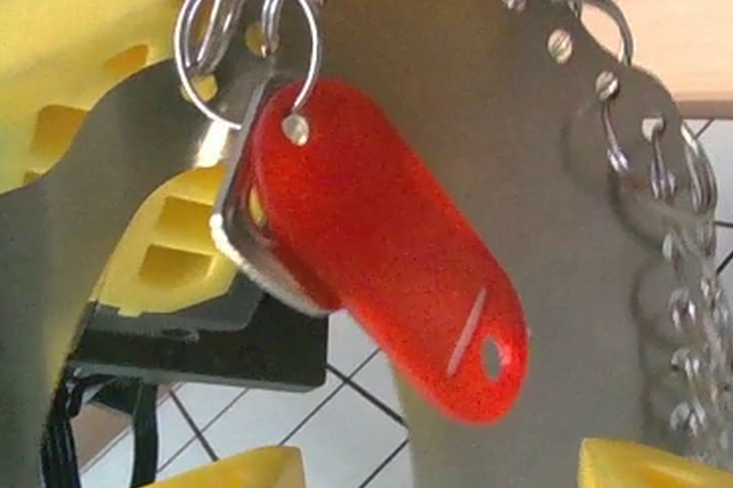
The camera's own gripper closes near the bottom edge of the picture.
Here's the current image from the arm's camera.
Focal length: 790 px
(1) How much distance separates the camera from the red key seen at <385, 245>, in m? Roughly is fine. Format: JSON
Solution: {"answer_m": 0.09}
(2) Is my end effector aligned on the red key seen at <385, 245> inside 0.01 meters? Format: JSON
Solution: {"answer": false}
